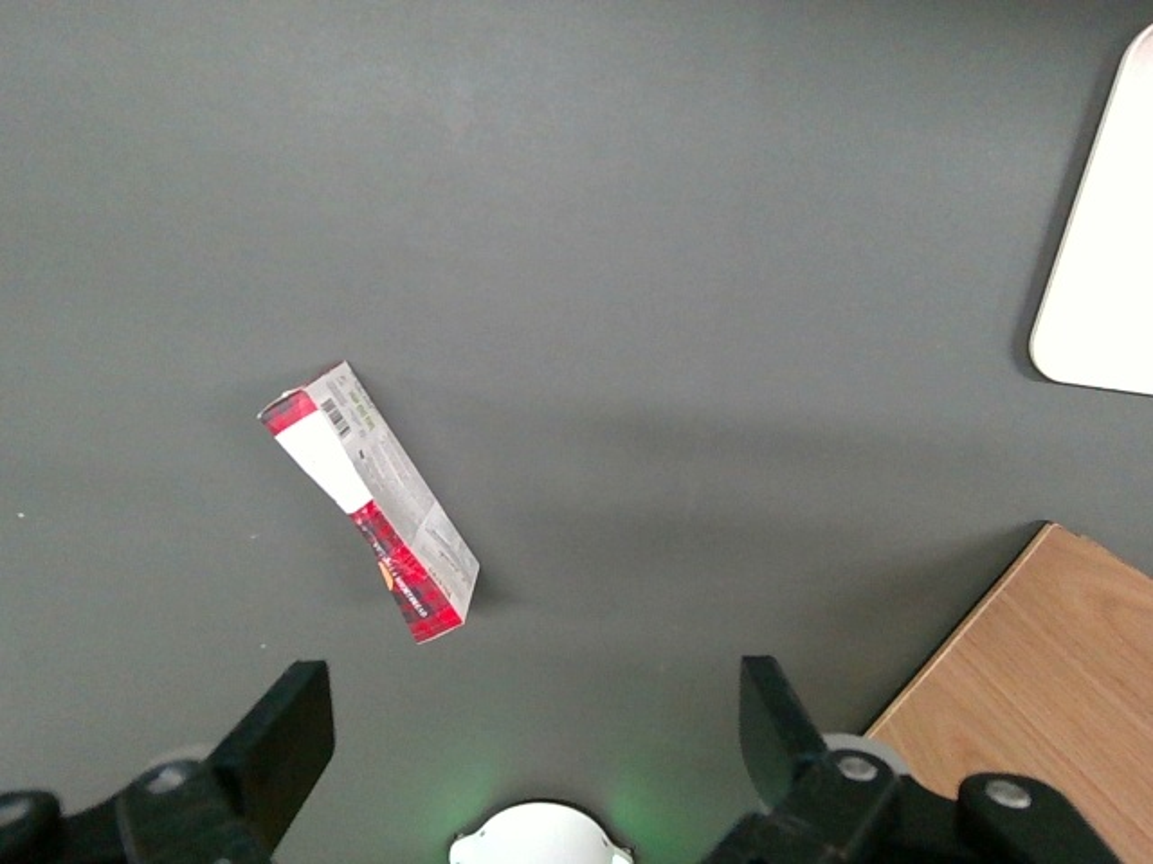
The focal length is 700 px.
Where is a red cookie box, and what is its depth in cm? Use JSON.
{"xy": [372, 501], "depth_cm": 49.9}
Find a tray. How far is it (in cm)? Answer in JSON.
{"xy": [1103, 252], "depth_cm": 54.1}
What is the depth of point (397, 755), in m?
0.694
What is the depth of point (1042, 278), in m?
0.551
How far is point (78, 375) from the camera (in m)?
0.581
